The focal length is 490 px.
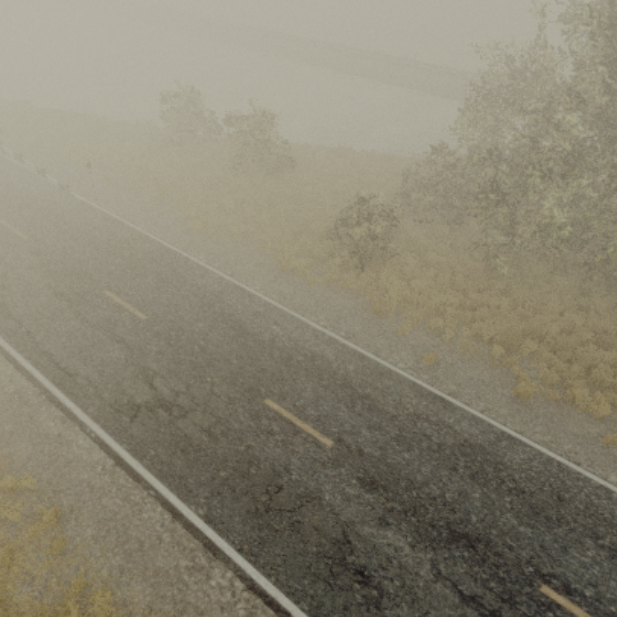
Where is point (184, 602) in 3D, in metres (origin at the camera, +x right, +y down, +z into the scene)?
(-2.48, 5.88, 8.98)

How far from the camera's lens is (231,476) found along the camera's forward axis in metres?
11.1

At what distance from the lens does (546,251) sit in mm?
17159

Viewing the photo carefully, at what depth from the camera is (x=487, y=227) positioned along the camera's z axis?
59.3 feet

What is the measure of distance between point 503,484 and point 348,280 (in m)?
8.67

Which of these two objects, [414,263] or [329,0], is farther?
[329,0]

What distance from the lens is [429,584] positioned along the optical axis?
9.59 metres

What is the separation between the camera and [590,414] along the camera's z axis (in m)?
14.2

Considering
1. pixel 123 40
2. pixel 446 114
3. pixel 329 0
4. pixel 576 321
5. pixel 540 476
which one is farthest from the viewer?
pixel 329 0

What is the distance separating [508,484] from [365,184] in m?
17.0

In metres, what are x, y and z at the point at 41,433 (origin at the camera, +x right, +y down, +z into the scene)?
(-6.97, 3.27, 11.78)

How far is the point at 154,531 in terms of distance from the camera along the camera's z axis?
33.0ft

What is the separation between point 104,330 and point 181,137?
51.8 ft

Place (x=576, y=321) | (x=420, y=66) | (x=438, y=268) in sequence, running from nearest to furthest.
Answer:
(x=576, y=321)
(x=438, y=268)
(x=420, y=66)

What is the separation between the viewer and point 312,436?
481 inches

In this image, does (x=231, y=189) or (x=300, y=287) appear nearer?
(x=300, y=287)

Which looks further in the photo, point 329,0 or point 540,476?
point 329,0

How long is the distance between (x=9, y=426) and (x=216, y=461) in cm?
568
